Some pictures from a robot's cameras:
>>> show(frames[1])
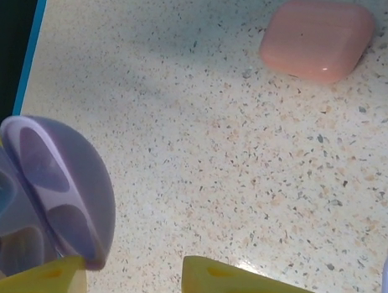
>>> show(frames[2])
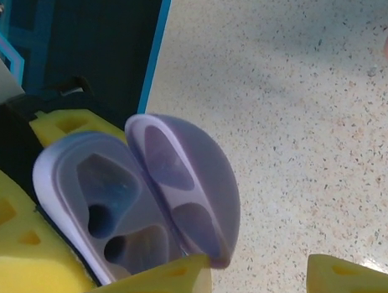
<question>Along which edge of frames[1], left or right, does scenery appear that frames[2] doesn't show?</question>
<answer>Right.</answer>
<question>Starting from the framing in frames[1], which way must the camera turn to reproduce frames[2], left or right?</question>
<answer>Left.</answer>
